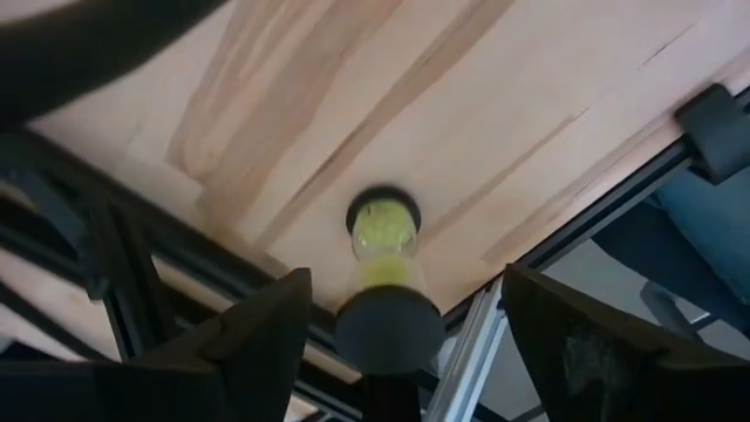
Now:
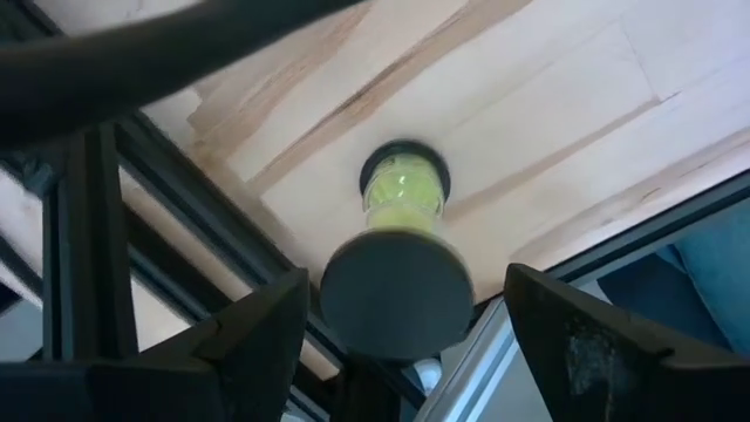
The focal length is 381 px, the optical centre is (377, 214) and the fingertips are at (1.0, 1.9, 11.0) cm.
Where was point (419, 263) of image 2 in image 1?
[401, 308]
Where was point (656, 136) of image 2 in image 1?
[577, 145]
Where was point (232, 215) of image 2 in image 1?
[246, 270]
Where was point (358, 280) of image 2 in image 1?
[359, 328]
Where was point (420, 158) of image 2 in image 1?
[390, 201]
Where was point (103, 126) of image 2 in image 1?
[132, 228]
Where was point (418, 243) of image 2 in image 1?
[399, 292]
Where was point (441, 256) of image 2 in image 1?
[417, 299]
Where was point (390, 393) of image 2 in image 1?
[409, 385]
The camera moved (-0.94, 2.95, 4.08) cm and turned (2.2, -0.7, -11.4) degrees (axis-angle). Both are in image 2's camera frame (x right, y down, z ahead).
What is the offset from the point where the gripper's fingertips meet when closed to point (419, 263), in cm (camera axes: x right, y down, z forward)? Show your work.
Match in image 1: (401, 308)
Lens distortion: small
Corrected for the turn = (401, 308) rotated by (-2.2, 0.7, 11.4) degrees = (385, 327)
Disparity in y = 327 − 263 = 64 px
Pixels from centre = 327 − 214 = 113 px
Depth = (focal length × move down − pixels from centre × move ahead) / disparity = (381 × 2.95 − 113 × 4.08) / 64 = (1123.95 − 461.04) / 64 = 662.91 / 64 = 10.4 cm
Right of the camera = (x − centre x) × depth / focal length = (419 − 377) × 10.4 / 381 = 1.1 cm
Down from the camera = (y − centre y) × depth / focal length = (263 − 214) × 10.4 / 381 = 1.3 cm
Offset = (right, down, depth) − fingertips = (1.1, 1.3, 10.4) − (1.0, 1.9, 11.0) = (0.1, -0.6, -0.6) cm
Would closing now pinch that exact spot? yes
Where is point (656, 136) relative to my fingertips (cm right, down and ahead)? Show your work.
Match in image 1: (577, 145)
Lens distortion: small
Corrected for the turn = (577, 145) rotated by (-2.2, 0.7, 11.4) degrees = (590, 201)
Disparity in x = 590 − 656 = -66 px
Pixels from centre = 590 − 377 = 213 px
Depth = (focal length × move right − pixels from centre × move ahead) / disparity = (381 × (-0.94) − 213 × 4.08) / (-66) = (-358.14 − 869.04) / (-66) = -1227.18 / (-66) = 18.6 cm
Right of the camera ≈ 13.8 cm
Down from the camera ≈ -3.9 cm
Offset = (right, down, depth) − fingertips = (13.8, -3.9, 18.6) − (1.0, 1.9, 11.0) = (12.8, -5.8, 7.6) cm
Would closing now pinch that exact spot? no
